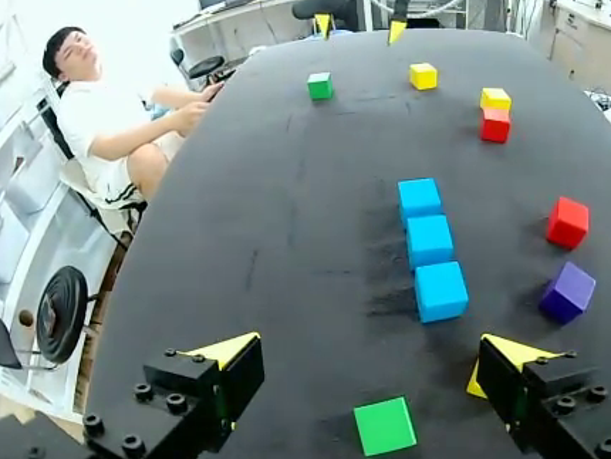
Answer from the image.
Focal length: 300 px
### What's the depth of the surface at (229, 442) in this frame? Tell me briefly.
Estimated at 17.4 cm.

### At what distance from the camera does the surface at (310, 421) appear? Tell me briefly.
About 17.3 cm.

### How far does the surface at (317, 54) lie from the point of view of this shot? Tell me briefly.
It's about 55.1 cm away.

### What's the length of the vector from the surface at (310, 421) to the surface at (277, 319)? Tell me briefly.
That's roughly 8.2 cm.

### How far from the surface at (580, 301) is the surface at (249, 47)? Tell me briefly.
Somewhere around 328.6 cm.

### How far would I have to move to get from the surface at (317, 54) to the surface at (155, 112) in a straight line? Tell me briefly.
approx 163.7 cm

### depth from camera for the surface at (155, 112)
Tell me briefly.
That's 173.6 cm.

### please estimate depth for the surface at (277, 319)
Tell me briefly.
The camera is 22.6 cm from the surface at (277, 319).

